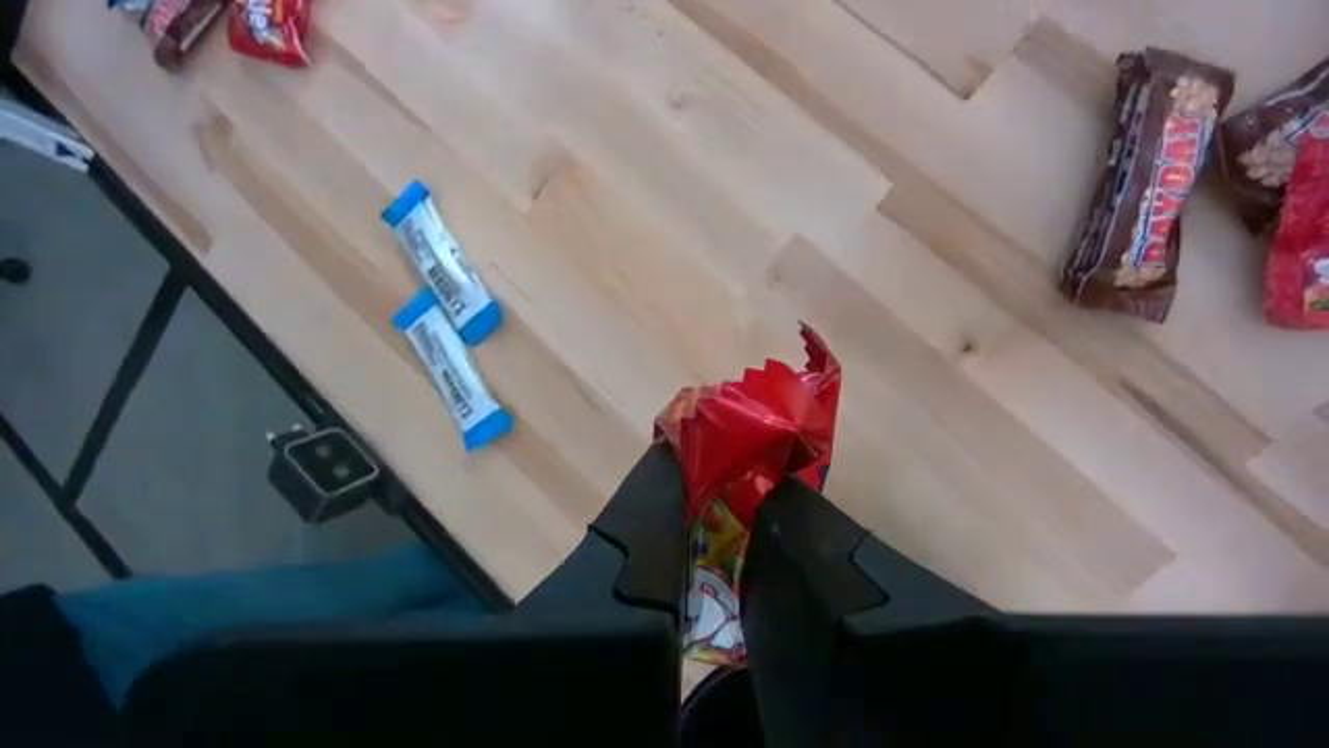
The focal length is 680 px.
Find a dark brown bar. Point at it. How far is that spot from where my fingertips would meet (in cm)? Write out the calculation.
Where the fingertips would meet: at (726, 485), depth ~ 10.9 cm
Dark brown bar: at (1141, 144), depth ~ 25.2 cm
Forward = object depth - fingertip depth = 25.2 - 10.9 = 14.3 cm
Right of the fingertips ~ 17.0 cm
Down from the fingertips ~ -10.3 cm
Distance = sqrt(forward**2 + right**2 + down**2) = sqrt(14.3**2 + 17.0**2 + (-10.3)**2) = 24.5 cm
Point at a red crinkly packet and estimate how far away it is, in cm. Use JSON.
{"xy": [752, 424], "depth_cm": 11.1}
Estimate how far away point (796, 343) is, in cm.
33.1
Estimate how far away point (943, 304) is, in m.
0.305
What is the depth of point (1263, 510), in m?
0.273
